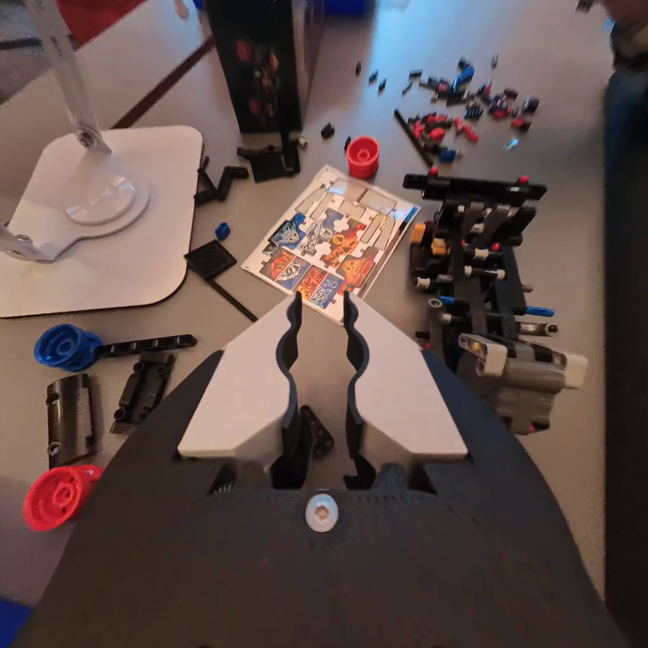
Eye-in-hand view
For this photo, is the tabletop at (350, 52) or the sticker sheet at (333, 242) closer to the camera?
The sticker sheet.
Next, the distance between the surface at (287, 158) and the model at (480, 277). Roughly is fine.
0.22 meters.
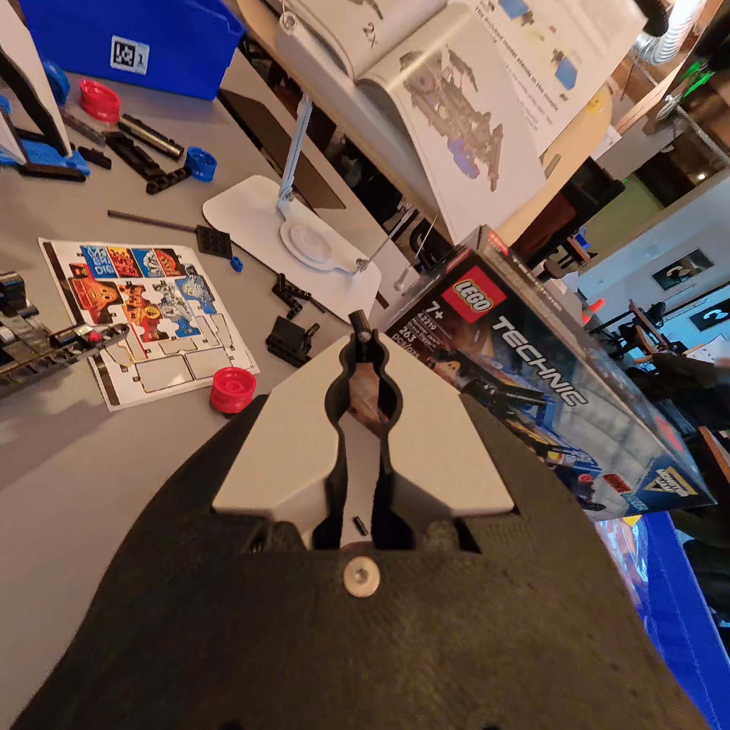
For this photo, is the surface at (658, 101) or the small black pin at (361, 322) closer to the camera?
The small black pin at (361, 322).
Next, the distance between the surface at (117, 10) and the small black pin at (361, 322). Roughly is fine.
0.44 meters.
